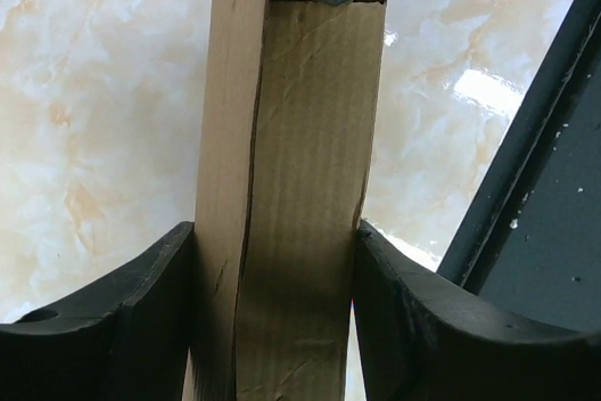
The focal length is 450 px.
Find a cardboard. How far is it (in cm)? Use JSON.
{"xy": [294, 60], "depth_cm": 11.6}
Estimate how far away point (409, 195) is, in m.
0.22
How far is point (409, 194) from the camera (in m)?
0.22
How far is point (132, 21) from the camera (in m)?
0.23
